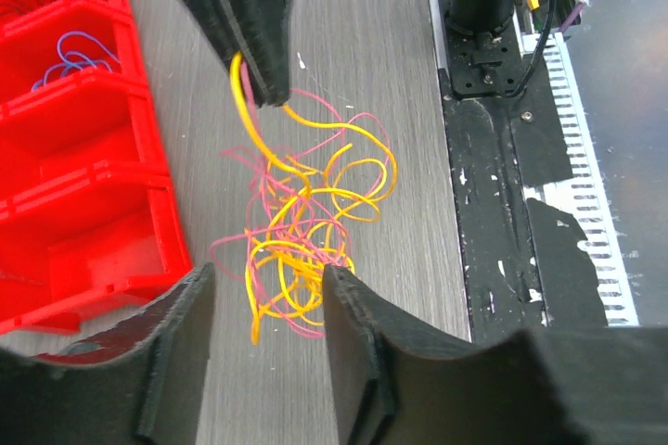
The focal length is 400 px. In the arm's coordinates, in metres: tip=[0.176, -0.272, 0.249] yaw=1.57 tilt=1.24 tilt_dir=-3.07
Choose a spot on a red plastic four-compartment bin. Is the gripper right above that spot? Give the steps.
Red plastic four-compartment bin: at (86, 255)
Where the gripper would land: (332, 334)
Gap right in the picture ≈ -0.266 m
Gap up in the picture ≈ 0.090 m
Picture right, in the arm's axes = (cos(yaw), sin(yaw)) = (cos(1.57), sin(1.57)) = (0.001, 1.000)
Picture up, in the arm's axes = (-sin(yaw), cos(yaw)) = (-1.000, 0.001)
Move = gap right × picture right + gap up × picture up = -0.266 × (0.001, 1.000) + 0.090 × (-1.000, 0.001) = (-0.090, -0.266) m
New position = tip + move = (0.176, -0.272) + (-0.090, -0.266) = (0.086, -0.538) m
Length of the move = √((-0.090)² + (-0.266)²) = 0.281 m
Lined up (within 0.02 m)? 0.281 ≥ 0.02, so no
